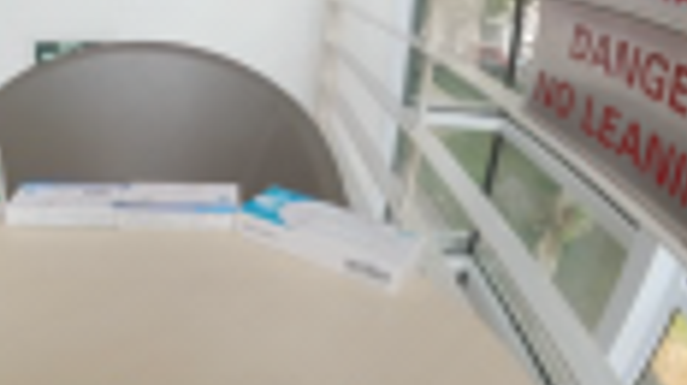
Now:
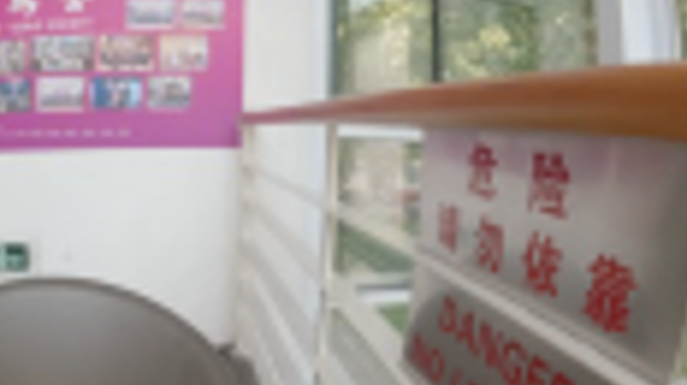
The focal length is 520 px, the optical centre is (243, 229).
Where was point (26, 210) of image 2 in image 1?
[105, 7]
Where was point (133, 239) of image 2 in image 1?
[214, 38]
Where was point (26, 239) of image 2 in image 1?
[104, 37]
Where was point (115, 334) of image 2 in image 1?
[204, 98]
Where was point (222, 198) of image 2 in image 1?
[308, 0]
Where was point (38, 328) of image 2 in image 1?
[122, 91]
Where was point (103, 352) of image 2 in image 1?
[190, 116]
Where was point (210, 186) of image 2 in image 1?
out of view
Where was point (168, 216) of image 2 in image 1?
[252, 15]
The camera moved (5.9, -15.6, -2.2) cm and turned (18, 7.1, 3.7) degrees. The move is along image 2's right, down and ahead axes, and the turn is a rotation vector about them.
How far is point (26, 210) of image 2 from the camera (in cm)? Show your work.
In image 1: (105, 7)
Lens distortion: too large to triangulate
Depth: about 215.5 cm
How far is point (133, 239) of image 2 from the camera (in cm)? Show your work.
In image 1: (214, 38)
Lens distortion: too large to triangulate
Depth: about 224.8 cm
